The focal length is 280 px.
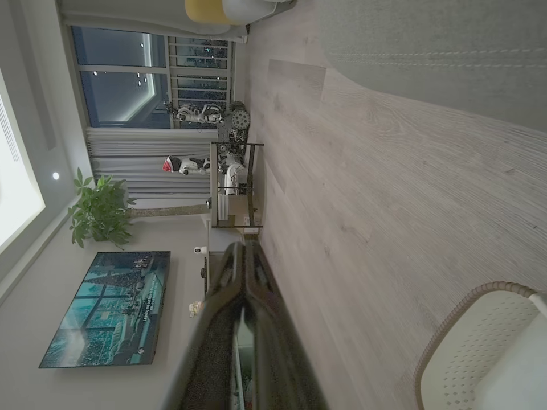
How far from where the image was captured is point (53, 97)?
3.216m

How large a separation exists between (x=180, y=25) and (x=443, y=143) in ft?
10.682

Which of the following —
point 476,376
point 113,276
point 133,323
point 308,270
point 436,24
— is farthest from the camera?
point 113,276

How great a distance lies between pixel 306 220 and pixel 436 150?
849 mm

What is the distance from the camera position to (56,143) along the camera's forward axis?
3.455m

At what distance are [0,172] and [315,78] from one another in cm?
339.0

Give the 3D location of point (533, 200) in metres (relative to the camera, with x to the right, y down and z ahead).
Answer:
(0.392, -0.006, 0.466)

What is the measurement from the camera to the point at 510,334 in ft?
1.414

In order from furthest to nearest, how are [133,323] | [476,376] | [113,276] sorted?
[113,276], [133,323], [476,376]

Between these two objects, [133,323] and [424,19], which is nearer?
[424,19]

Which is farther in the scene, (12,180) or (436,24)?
(12,180)

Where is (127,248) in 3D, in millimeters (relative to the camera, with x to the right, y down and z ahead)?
(-1490, 453, 2782)

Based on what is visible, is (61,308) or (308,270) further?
(61,308)

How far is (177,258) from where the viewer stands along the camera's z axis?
2717 mm

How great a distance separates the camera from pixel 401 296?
2.541ft

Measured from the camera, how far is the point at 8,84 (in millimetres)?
2653

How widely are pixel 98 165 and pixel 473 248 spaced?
4.018 m

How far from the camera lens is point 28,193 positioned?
306.8 centimetres

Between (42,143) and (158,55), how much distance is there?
1.817 metres

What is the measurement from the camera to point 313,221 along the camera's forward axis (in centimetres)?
137.6

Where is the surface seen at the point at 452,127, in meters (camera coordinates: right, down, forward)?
(0.356, -0.156, 0.610)

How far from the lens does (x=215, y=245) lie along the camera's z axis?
7.897ft

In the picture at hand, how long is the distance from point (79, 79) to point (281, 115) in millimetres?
3031
